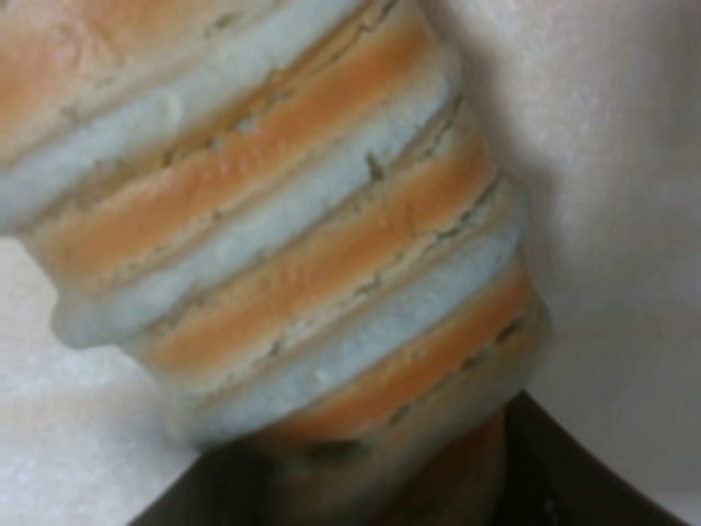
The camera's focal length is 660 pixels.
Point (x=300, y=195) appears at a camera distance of 7.8 cm.
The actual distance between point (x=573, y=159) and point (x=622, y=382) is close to 4.5 cm.
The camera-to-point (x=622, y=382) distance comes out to 12.8 cm.
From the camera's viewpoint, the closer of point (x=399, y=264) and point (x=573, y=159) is point (x=399, y=264).
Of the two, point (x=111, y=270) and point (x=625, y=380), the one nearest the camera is point (x=111, y=270).
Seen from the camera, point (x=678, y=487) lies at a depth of 13.5 cm.
